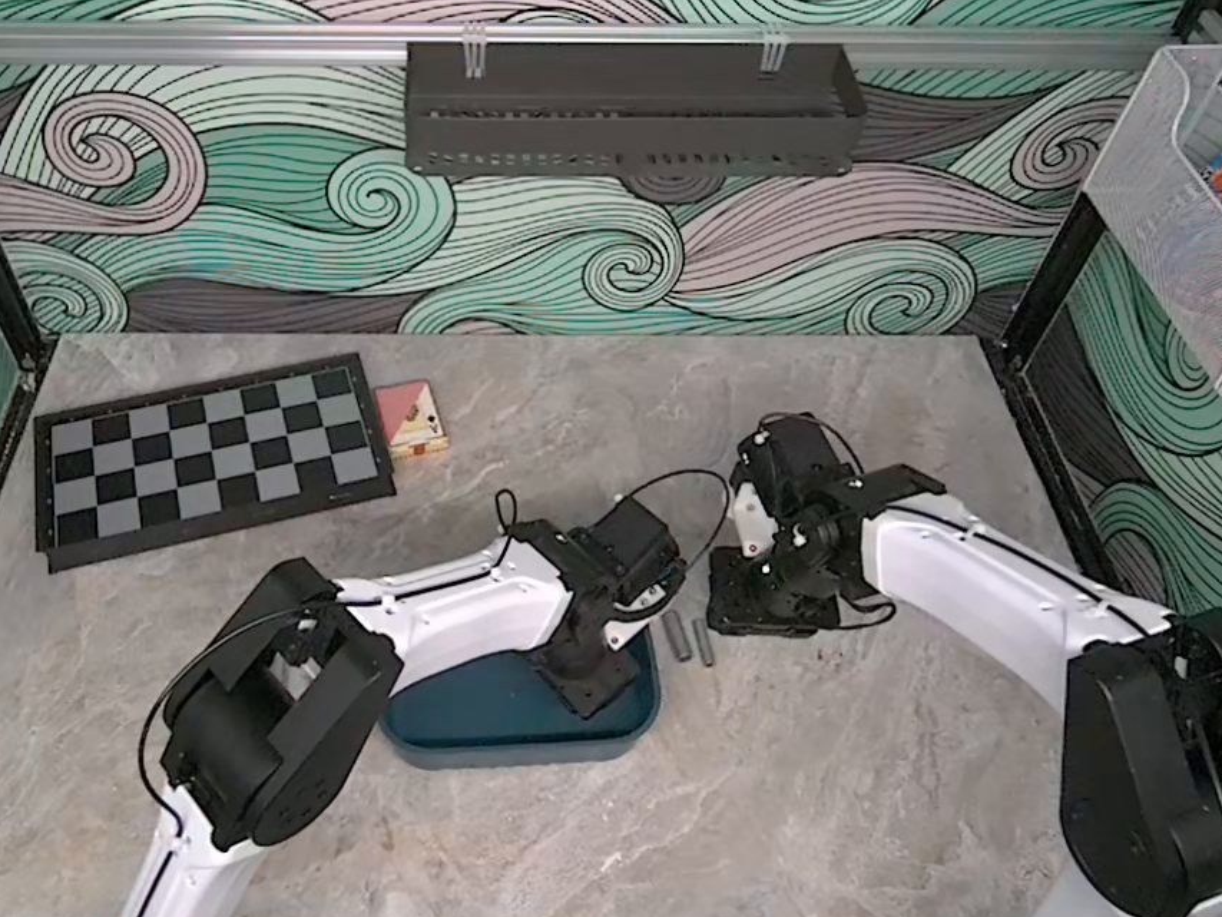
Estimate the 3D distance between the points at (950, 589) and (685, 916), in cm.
38.9
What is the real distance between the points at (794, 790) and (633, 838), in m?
0.147
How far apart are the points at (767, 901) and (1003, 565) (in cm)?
40.4
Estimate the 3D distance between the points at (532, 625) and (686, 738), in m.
0.325
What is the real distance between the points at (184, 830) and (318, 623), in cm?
13.3
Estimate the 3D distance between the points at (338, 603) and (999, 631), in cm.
35.9
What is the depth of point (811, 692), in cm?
95.5
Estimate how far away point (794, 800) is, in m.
0.890
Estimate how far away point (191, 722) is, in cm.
55.7
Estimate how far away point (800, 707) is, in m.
0.942
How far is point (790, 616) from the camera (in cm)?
79.7
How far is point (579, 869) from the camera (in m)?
0.853
